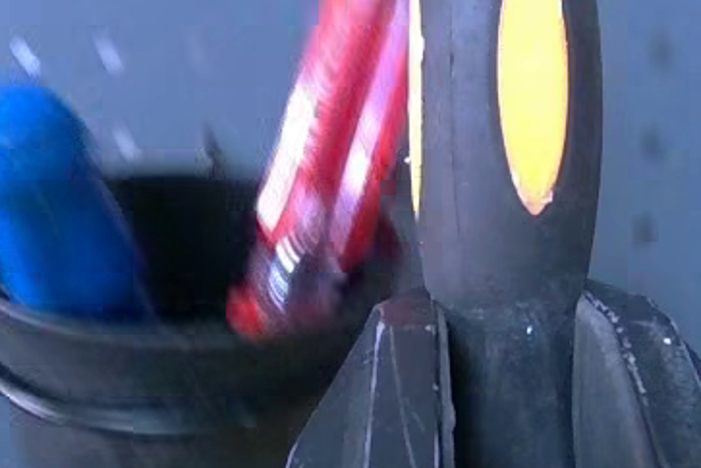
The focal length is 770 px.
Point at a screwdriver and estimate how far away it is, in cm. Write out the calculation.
Position in the image: (504, 39)
Edge pixels: (423, 267), (588, 267)
Size in pixels = 588 - 423 = 165 px
Actual size ≈ 2.0 cm
Distance = focal length × actual size / size in pixels = 770 × 2.0 / 165 = 9.3 cm
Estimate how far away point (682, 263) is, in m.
0.209
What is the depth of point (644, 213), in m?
0.204
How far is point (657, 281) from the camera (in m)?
0.212
